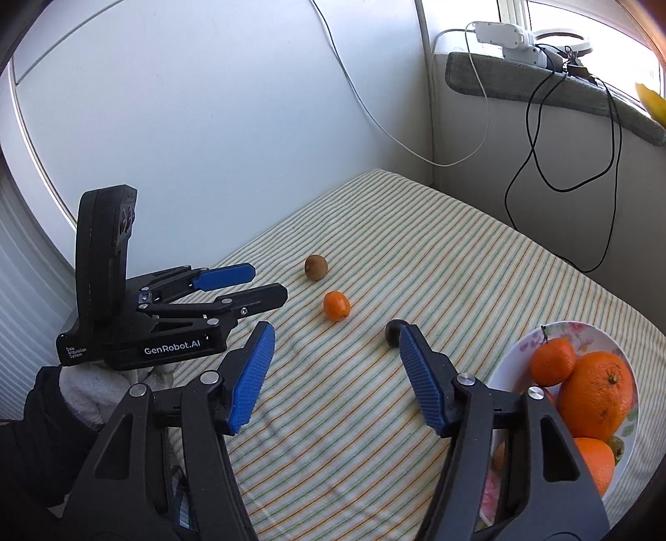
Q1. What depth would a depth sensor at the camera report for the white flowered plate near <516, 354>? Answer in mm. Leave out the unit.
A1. 144

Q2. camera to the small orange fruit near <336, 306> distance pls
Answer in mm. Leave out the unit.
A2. 229

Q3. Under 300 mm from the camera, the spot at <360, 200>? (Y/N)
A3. N.

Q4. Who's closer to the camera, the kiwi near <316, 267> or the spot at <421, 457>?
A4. spot at <421, 457>

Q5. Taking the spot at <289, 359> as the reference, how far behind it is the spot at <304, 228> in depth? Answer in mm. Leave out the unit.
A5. 126

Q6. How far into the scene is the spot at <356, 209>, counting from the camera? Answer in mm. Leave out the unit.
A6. 349

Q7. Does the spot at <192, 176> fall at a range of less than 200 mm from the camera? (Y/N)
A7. N.

